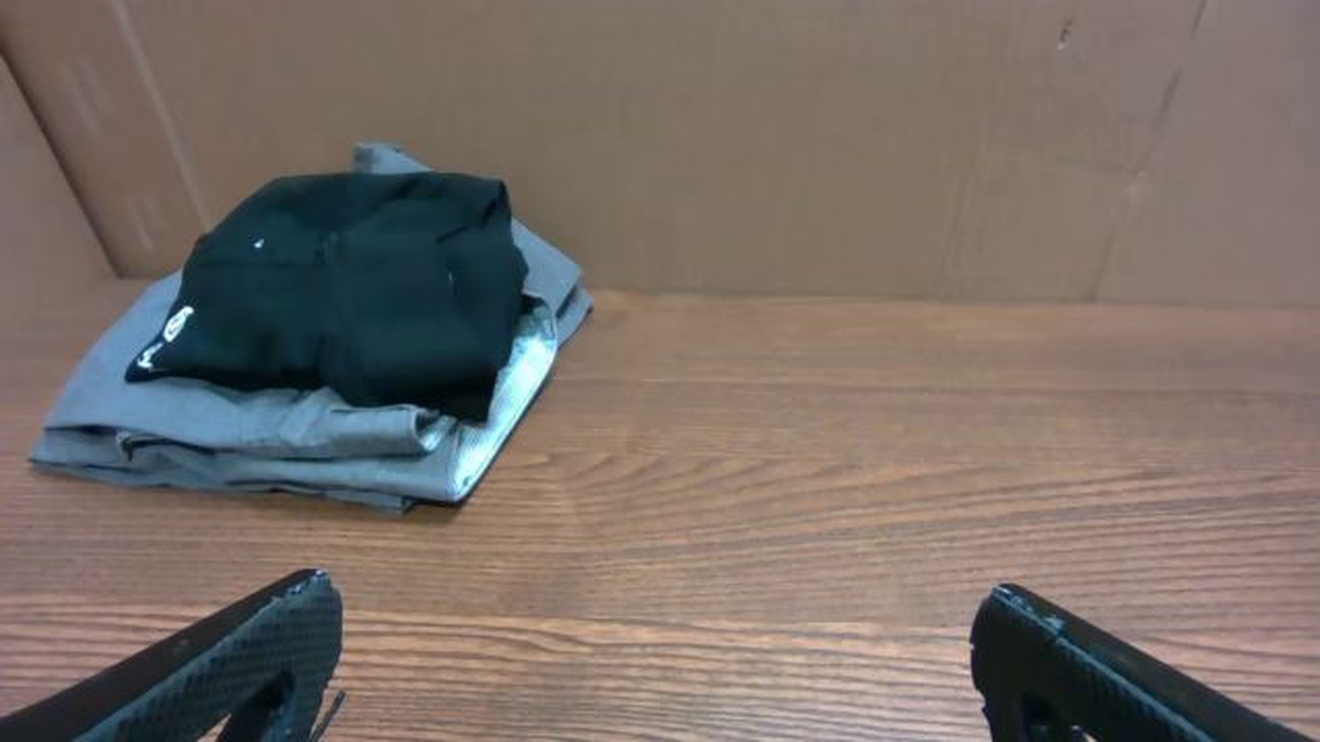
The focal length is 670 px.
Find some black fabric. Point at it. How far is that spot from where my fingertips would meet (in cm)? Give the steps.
Where the fingertips would meet: pixel (655, 609), depth: about 9.5 cm
Black fabric: pixel (351, 295), depth: about 37.6 cm
Forward = object depth - fingertip depth = 37.6 - 9.5 = 28.1 cm
Right of the fingertips: about -17.4 cm
Down from the fingertips: about -7.7 cm
Straight-line distance = sqrt(forward^2 + right^2 + down^2) = sqrt(28.1^2 + (-17.4)^2 + (-7.7)^2) = 33.9 cm
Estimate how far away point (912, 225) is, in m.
0.58
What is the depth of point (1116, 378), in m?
0.49
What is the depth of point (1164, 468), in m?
0.40
